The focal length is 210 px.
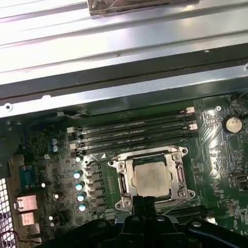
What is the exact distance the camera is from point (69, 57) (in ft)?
0.975

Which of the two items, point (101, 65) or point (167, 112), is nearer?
point (167, 112)

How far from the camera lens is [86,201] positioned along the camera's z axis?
26.2 cm

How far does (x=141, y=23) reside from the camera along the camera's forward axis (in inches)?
11.57

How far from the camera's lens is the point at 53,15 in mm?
299

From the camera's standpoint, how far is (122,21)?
0.295 metres

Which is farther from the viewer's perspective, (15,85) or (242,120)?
(242,120)

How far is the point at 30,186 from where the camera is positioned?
26.1cm

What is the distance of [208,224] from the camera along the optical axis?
0.105m

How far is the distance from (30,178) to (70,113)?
0.100 meters

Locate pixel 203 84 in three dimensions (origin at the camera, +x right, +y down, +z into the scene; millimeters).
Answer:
(47, -23, 120)

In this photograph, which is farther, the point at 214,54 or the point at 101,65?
the point at 101,65

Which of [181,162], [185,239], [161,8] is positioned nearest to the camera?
[185,239]

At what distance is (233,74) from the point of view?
4.46 inches

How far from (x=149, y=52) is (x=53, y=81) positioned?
0.209 m

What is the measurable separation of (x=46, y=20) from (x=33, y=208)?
25.5 centimetres

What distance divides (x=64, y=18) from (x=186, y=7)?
0.574 feet

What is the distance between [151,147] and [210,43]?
17.3cm

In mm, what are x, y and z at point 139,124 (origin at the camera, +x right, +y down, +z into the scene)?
(20, 0, 261)

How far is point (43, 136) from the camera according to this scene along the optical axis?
0.268 metres

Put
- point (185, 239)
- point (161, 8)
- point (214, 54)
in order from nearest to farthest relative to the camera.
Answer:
point (185, 239) < point (214, 54) < point (161, 8)

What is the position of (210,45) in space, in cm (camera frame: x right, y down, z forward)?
(12.3, -11.2, 28.7)

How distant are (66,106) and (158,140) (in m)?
0.162
